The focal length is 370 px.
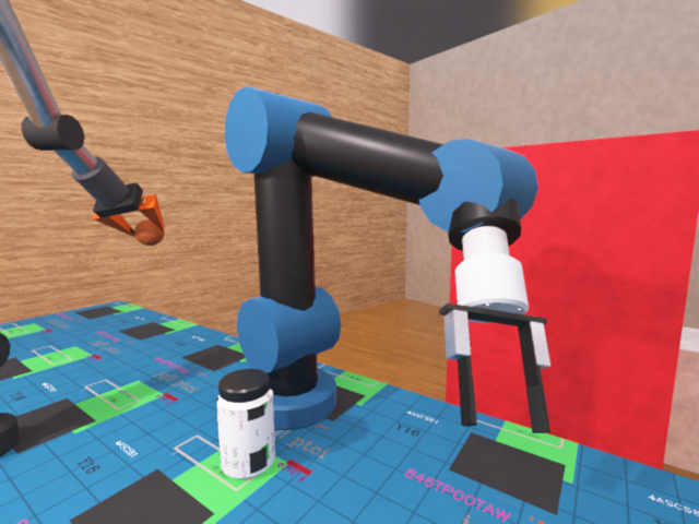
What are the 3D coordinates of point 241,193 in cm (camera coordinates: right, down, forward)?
(-81.5, -51.7, 277.2)

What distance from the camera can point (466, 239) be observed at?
0.409 m

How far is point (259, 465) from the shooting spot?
1.328ft

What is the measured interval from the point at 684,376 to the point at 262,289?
173.6 cm

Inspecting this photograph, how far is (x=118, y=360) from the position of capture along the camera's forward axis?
0.720 m

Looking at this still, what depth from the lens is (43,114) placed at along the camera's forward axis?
1.761 feet

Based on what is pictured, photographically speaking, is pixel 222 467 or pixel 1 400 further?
pixel 1 400

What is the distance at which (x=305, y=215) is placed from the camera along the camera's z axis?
0.495m

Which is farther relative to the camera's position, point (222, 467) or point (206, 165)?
point (206, 165)

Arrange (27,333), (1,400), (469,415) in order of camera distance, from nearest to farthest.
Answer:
(469,415) < (1,400) < (27,333)

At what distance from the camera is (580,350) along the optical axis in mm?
1164

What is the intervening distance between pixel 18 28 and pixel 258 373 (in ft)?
1.799

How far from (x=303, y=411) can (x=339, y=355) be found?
2150 mm

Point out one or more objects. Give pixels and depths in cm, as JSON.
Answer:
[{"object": "ball", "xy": [147, 233], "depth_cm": 76.0}, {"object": "jar", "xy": [246, 423], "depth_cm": 39.1}]

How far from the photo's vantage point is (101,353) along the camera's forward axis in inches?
29.83

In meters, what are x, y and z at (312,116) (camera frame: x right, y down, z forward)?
(-0.046, -0.185, 0.465)

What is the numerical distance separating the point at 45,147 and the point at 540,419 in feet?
2.485

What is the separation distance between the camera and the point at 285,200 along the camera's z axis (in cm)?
47.6
